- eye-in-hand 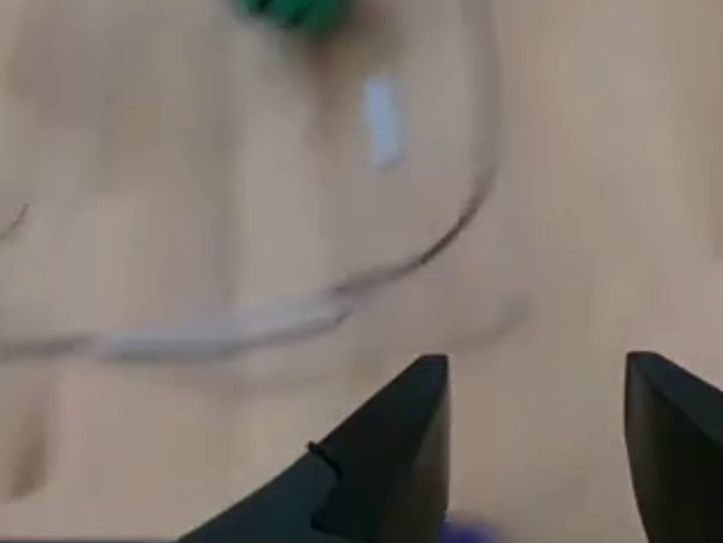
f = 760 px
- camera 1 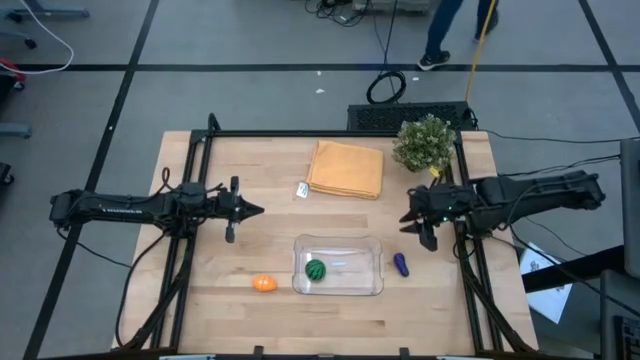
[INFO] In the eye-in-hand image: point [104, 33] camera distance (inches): 16.6
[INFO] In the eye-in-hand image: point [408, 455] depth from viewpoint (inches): 2.8
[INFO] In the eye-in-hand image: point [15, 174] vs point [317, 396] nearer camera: point [317, 396]
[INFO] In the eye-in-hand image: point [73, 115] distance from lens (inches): 16.0
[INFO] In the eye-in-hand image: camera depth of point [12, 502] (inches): 13.2
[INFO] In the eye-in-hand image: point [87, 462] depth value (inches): 12.9
